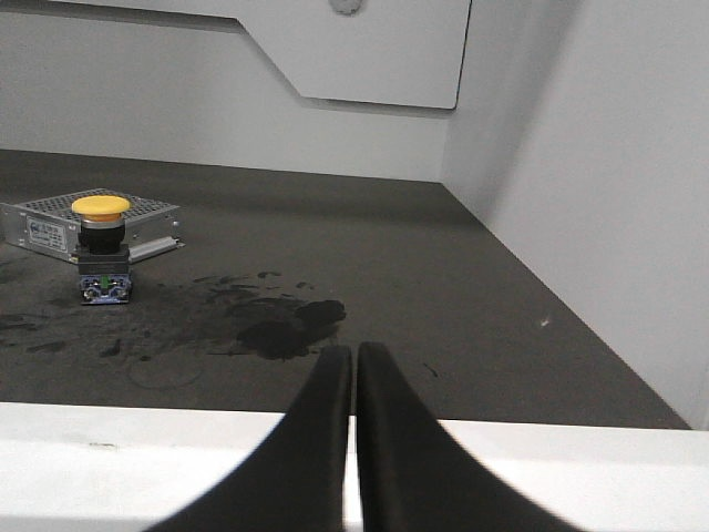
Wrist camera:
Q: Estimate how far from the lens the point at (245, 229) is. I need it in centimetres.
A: That's 62.8 centimetres.
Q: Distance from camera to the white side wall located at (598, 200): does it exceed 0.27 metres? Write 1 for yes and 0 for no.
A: 1
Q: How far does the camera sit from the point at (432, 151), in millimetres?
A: I'd say 998 millimetres.
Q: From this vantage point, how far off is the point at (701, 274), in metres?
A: 0.336 metres, roughly.
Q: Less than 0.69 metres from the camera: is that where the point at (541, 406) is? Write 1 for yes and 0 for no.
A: 1
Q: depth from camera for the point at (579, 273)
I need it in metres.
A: I'd estimate 0.478 metres.
